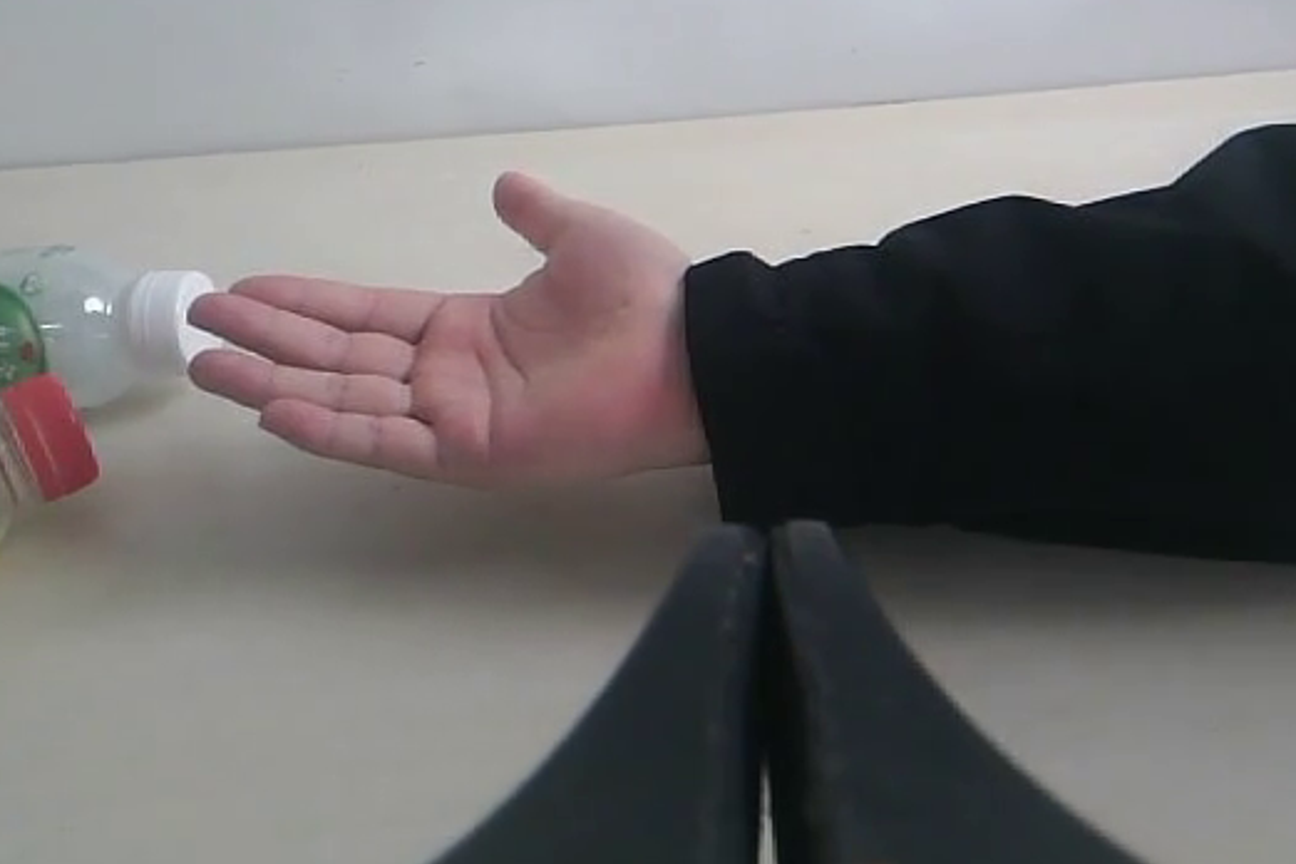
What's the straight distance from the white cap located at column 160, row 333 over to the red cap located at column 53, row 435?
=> ~0.060 meters.
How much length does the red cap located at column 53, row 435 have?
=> ~0.038 meters.
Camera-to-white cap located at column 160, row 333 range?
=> ~0.445 meters.
